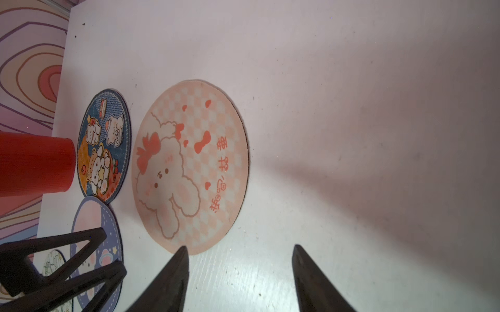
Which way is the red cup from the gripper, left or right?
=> left
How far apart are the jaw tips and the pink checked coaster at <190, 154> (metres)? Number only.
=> 0.126
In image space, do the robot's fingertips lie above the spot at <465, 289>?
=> yes
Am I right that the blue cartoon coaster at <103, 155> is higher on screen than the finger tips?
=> yes
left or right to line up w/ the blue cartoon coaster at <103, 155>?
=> left
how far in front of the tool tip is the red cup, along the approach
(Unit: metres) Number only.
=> 0.210
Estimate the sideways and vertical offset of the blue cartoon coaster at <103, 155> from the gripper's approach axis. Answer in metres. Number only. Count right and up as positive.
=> (-0.233, -0.042)
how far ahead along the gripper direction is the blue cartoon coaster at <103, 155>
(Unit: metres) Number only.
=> 0.196
